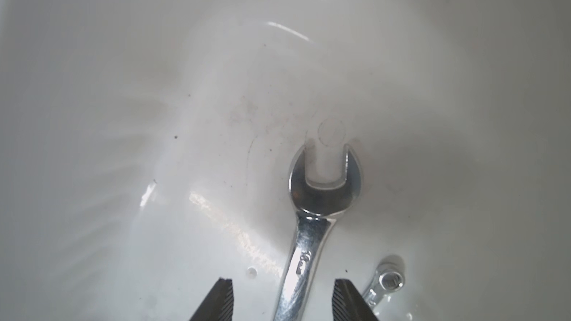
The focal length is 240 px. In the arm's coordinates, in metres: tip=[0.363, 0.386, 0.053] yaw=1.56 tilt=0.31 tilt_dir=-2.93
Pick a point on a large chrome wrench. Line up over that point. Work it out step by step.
Large chrome wrench: at (322, 201)
Spot straight below the gripper: (291, 239)
Gap right in the image ≈ 0.016 m
Gap up in the image ≈ 0.020 m
Image right, in the arm's axes = (cos(yaw), sin(yaw)) = (cos(1.56), sin(1.56)) = (0.011, 1.000)
Image up, in the arm's axes = (-sin(yaw), cos(yaw)) = (-1.000, 0.011)
Move = gap right × image right + gap up × image up = 0.016 × (0.011, 1.000) + 0.020 × (-1.000, 0.011) = (-0.020, 0.016) m
Target = tip + move = (0.363, 0.386) + (-0.020, 0.016) = (0.343, 0.402) m
Distance to move = √((-0.020)² + 0.016²) = 0.026 m
Already lined up (within 0.02 m)? 0.026 ≥ 0.02, so no
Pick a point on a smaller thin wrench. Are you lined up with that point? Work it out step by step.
Smaller thin wrench: at (391, 279)
Spot straight below the gripper: (291, 239)
Gap right in the image ≈ 0.053 m
Gap up in the image ≈ -0.020 m
Image right, in the arm's axes = (cos(yaw), sin(yaw)) = (cos(1.56), sin(1.56)) = (0.011, 1.000)
Image up, in the arm's axes = (-sin(yaw), cos(yaw)) = (-1.000, 0.011)
Move = gap right × image right + gap up × image up = 0.053 × (0.011, 1.000) + (-0.020) × (-1.000, 0.011) = (0.021, 0.053) m
Target = tip + move = (0.363, 0.386) + (0.021, 0.053) = (0.384, 0.439) m
Distance to move = √(0.021² + 0.053²) = 0.057 m
Lined up (within 0.02 m)? 0.057 ≥ 0.02, so no
